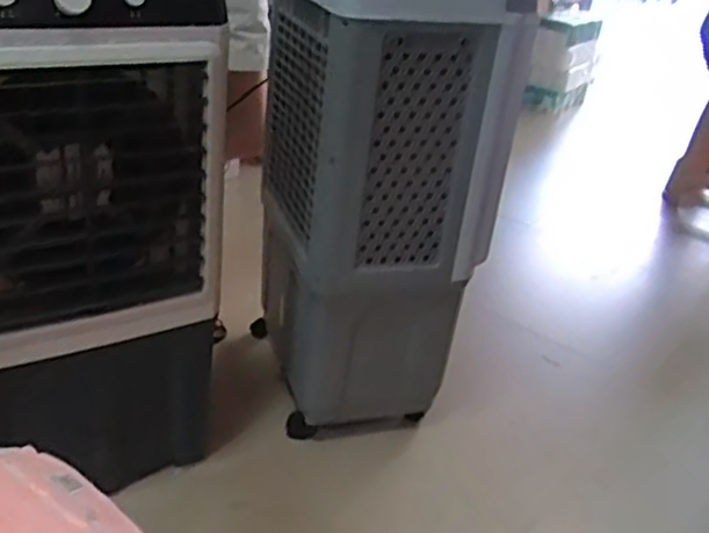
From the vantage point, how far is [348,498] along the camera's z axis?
4.419ft

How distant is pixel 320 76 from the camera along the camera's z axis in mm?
1170

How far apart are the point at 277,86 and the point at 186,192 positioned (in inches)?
14.85

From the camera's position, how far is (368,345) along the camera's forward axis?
131.9 centimetres

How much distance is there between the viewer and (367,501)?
1343 mm

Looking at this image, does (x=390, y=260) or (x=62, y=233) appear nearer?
(x=62, y=233)

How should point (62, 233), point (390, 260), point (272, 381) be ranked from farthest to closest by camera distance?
1. point (272, 381)
2. point (390, 260)
3. point (62, 233)

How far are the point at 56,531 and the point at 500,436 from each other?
108.0 centimetres

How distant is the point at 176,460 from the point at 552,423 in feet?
2.557

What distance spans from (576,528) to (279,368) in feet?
2.210

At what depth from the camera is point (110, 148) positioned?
38.89 inches

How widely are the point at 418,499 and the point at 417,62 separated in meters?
0.758

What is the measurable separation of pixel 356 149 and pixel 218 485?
0.658 metres

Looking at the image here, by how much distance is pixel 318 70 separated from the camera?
1.173 metres

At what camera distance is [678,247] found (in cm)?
240.6

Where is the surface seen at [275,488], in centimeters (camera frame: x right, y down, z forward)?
(-14.4, 40.4, 135.1)

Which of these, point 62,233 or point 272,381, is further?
point 272,381

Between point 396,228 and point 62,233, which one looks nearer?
point 62,233

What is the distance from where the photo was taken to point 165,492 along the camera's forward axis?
1283mm

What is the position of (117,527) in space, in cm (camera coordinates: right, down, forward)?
(-21.6, 23.8, 67.0)

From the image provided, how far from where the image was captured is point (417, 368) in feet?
4.537

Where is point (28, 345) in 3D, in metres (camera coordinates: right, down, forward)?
(-0.454, 0.110, 1.013)

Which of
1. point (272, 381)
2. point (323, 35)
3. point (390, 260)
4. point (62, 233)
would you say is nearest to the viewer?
point (62, 233)
